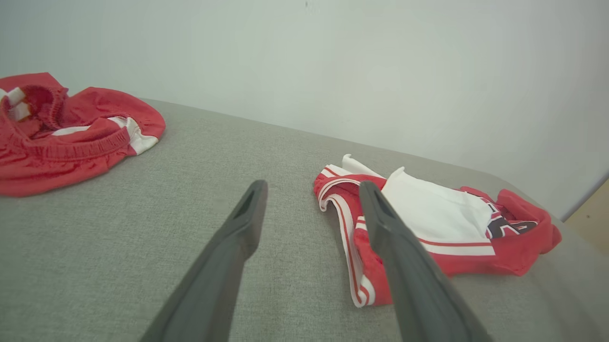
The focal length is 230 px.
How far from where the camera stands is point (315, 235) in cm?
24.7

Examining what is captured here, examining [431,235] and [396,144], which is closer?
[431,235]

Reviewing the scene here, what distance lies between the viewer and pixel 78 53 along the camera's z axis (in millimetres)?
539

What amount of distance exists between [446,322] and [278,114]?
0.670m

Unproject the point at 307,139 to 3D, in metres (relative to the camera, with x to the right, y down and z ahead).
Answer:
(0.005, -0.083, 0.454)

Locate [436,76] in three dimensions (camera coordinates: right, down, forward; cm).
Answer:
(38.4, -30.7, 66.1)

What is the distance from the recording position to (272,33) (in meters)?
0.567

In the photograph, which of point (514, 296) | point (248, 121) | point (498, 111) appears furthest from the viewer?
point (498, 111)

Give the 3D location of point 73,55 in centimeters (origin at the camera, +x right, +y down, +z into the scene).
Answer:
(-57.7, -31.5, 54.0)

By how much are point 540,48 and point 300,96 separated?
28.86 inches

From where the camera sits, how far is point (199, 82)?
23.88 inches

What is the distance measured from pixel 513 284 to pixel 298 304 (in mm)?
275

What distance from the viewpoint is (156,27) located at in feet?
1.751

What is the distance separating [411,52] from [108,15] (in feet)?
2.500

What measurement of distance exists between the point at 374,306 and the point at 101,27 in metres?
0.794

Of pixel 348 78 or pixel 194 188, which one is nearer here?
pixel 194 188

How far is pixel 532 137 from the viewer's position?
0.804m

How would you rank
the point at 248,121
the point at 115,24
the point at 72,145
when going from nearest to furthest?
the point at 72,145 → the point at 248,121 → the point at 115,24

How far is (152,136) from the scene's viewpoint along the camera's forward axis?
0.299 m

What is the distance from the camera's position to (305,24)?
564 mm

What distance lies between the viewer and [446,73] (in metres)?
0.659

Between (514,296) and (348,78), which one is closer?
(514,296)

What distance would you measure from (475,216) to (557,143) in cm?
96.3
